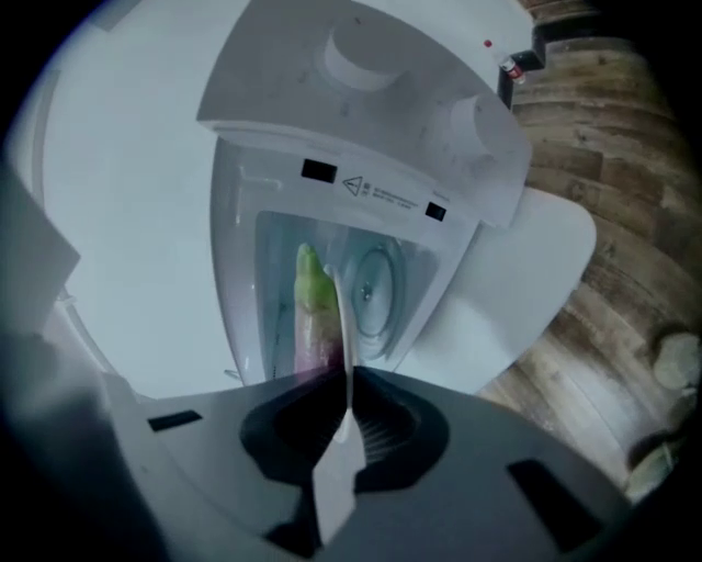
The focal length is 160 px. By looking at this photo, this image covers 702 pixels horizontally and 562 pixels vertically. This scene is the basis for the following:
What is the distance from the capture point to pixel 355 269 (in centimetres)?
36.6

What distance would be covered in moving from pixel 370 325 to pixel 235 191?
0.287 m

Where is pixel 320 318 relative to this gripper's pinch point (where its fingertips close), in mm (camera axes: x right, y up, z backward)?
(-14, 27, -3)

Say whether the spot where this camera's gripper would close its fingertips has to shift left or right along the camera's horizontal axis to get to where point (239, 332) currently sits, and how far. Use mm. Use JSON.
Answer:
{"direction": "left", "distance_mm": 101}

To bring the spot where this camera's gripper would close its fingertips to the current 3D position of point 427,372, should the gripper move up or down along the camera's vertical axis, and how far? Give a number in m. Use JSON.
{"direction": "down", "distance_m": 0.084}

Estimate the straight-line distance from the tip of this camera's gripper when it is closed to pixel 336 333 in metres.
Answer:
0.018

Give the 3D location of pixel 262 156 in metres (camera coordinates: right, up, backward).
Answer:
(-0.054, 0.075, -0.079)

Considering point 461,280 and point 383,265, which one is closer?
point 461,280

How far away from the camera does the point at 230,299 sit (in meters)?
0.120

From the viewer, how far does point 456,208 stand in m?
0.123

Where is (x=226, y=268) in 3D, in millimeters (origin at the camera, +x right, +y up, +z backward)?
(-94, 9, -107)

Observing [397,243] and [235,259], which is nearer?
[235,259]

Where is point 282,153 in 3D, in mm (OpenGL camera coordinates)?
(-41, 76, -80)

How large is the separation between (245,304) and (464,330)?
0.768 ft

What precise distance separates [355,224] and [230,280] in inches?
4.27

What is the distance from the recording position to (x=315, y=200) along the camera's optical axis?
0.108 m

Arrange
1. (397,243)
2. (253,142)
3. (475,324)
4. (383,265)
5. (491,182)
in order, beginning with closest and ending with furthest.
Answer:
(253,142) < (491,182) < (475,324) < (397,243) < (383,265)

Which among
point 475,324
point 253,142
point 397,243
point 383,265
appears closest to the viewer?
point 253,142

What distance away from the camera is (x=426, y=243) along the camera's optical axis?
15.3 centimetres

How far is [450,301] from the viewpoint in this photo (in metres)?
0.195

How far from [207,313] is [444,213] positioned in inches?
27.48

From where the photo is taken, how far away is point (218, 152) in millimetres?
67

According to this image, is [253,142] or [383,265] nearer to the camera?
[253,142]

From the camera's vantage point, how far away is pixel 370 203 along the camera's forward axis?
11.7cm

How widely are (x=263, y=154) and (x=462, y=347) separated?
0.854ft

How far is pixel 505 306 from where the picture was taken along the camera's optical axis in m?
0.131

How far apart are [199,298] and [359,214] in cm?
60.9
